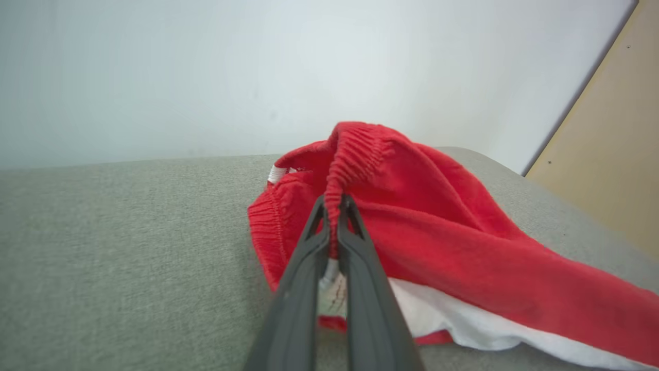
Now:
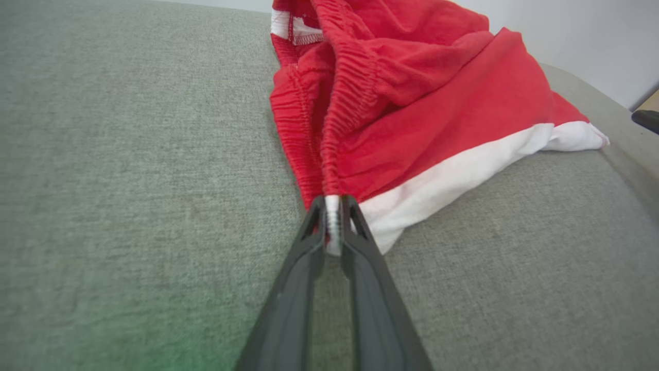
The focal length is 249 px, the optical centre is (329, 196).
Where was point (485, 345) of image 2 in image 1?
out of view
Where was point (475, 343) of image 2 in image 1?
out of view
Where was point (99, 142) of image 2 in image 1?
out of view
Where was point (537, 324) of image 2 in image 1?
out of view
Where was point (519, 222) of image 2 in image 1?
out of view
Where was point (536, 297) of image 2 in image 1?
out of view
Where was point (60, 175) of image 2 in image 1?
out of view
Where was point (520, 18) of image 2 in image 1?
[423, 110]
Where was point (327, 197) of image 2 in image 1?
moved
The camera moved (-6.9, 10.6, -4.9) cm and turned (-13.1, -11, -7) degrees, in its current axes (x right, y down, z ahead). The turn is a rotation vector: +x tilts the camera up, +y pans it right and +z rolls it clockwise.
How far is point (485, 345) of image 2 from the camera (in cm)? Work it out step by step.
Match in image 1: out of view, so can't triangulate
Estimated depth ~ 9.6 cm
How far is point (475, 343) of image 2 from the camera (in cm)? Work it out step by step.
Match in image 1: out of view, so can't triangulate
Estimated depth ~ 9.5 cm
